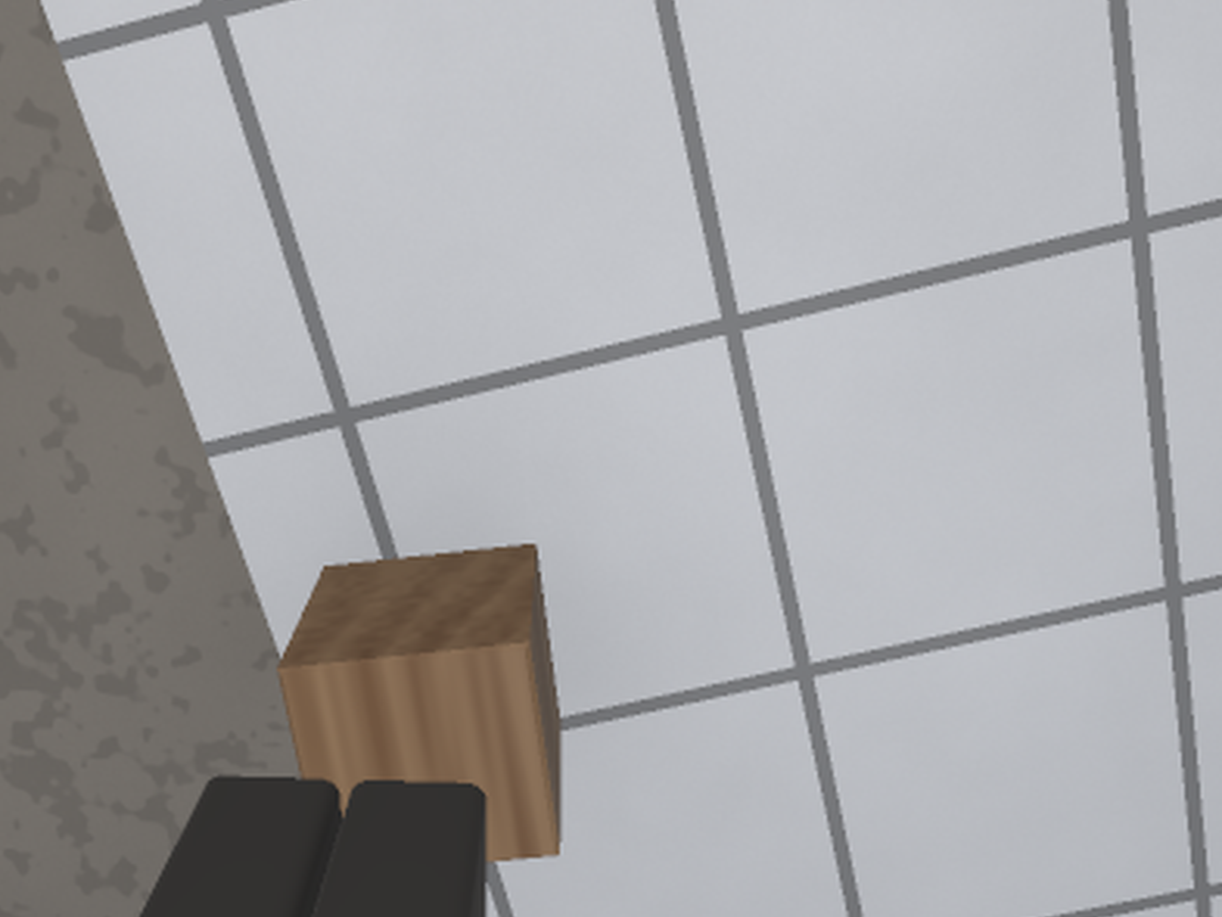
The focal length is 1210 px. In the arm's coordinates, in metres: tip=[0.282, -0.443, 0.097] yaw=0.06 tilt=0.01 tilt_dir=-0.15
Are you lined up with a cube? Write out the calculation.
Cube: at (433, 685)
Going straight down, the gripper lands at: (440, 524)
Gap right in the picture ~ 0.003 m
Gap up in the picture ~ -0.008 m
Picture right, in the arm's axes = (cos(yaw), sin(yaw)) = (cos(0.06), sin(0.06)) = (0.998, 0.060)
Picture up, in the arm's axes = (-sin(yaw), cos(yaw)) = (-0.060, 0.998)
Move = gap right * picture right + gap up * picture up = 0.003 * (0.998, 0.060) + (-0.008) * (-0.060, 0.998) = (0.003, -0.008) m
Target = tip + move = (0.282, -0.443) + (0.003, -0.008) = (0.285, -0.451) m
Length of the move = sqrt(0.003**2 + (-0.008)**2) = 0.009 m
Lined up (within 0.02 m)? 0.009 < 0.02, so yes
